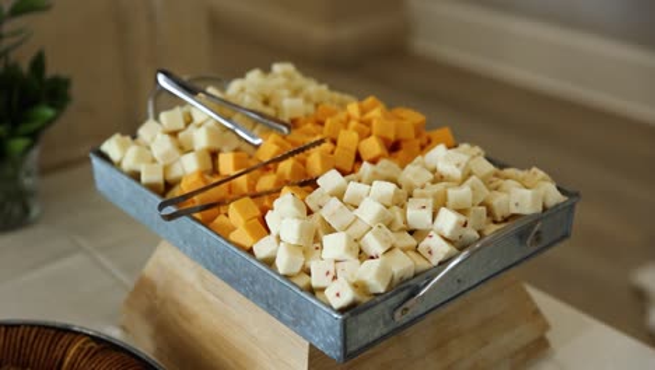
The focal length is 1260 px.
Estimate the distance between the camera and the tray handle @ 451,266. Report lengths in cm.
88.6 centimetres.
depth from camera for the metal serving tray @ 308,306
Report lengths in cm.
86.9 centimetres.
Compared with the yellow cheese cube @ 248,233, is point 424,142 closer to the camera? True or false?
False.
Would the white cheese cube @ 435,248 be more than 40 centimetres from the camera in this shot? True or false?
True.
